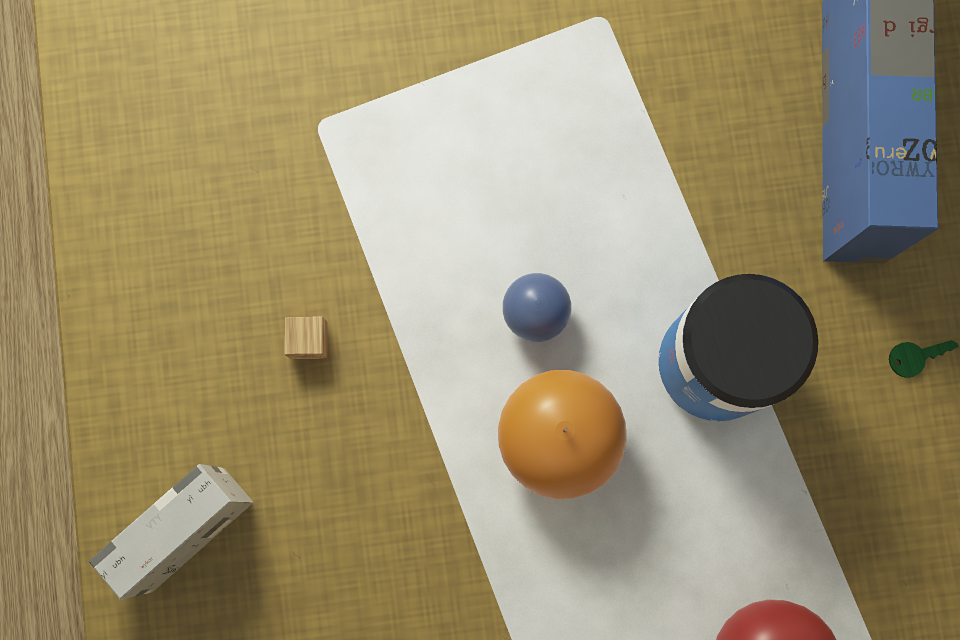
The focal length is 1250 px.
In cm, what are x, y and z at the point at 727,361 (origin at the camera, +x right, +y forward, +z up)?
(13.4, 67.5, -2.3)

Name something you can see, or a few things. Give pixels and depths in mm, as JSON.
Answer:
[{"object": "key", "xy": [915, 356], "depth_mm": 783}, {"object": "block", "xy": [305, 337], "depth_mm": 768}]

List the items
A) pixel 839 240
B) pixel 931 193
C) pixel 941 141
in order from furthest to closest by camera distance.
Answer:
pixel 941 141 > pixel 839 240 > pixel 931 193

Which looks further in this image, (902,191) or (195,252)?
(195,252)

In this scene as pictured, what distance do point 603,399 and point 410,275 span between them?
6.15 inches

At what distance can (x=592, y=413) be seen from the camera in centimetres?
71.5

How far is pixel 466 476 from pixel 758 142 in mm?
286

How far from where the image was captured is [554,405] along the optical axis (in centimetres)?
71.4

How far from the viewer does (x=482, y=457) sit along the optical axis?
77.8 centimetres

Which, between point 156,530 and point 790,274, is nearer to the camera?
point 156,530

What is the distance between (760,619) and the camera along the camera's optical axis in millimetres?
708

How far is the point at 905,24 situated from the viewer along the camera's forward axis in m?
0.716

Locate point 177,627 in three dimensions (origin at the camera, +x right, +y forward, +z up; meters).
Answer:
(-0.186, 0.765, -0.189)

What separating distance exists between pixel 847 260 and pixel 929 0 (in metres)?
0.165

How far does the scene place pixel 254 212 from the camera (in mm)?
804

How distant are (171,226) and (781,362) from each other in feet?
1.291

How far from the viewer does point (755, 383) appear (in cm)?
67.3

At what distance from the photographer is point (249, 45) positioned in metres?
0.821
